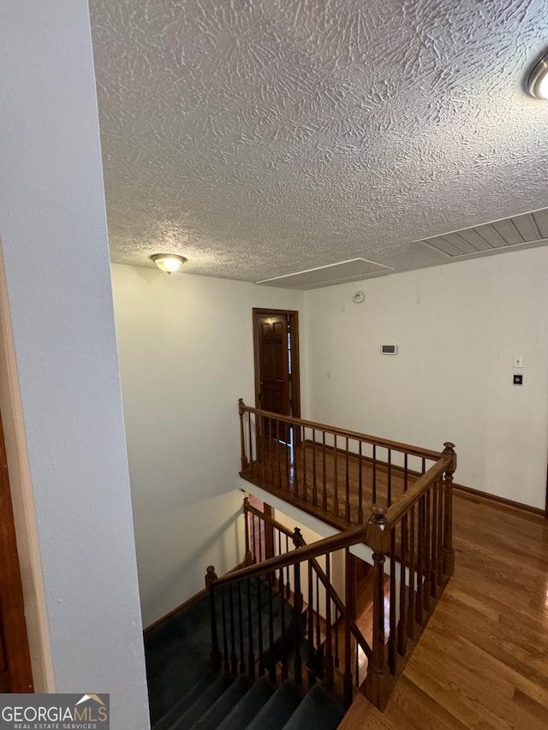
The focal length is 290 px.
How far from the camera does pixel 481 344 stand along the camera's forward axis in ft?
9.18

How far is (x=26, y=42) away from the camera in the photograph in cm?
41

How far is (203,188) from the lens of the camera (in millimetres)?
1411

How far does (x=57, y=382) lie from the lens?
45 cm

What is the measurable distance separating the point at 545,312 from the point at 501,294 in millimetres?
360

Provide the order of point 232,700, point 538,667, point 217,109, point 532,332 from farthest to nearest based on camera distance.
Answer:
point 532,332 > point 232,700 > point 538,667 > point 217,109

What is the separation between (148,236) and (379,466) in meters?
3.25

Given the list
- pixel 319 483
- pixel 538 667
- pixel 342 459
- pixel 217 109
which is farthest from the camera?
pixel 342 459

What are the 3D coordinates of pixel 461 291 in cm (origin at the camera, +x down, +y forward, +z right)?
(-72, 289, 184)

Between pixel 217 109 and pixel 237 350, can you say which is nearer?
pixel 217 109

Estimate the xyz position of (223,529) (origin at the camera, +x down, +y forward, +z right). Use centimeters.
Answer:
(200, 359, -61)

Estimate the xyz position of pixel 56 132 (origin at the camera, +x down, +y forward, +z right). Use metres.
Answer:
(-0.34, 0.43, -0.32)

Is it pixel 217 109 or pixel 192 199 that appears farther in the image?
pixel 192 199

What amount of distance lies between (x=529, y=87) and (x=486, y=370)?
2.42m

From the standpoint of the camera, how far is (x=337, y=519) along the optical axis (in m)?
2.56

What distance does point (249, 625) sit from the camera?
2098 mm

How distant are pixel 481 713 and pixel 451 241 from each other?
2707 millimetres

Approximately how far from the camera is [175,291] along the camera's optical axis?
305 centimetres

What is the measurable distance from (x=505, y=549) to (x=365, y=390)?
193 cm

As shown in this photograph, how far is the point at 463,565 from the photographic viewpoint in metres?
2.04

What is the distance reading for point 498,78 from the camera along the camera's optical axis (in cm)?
86

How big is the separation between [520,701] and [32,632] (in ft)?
6.34

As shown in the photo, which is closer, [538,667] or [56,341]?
[56,341]
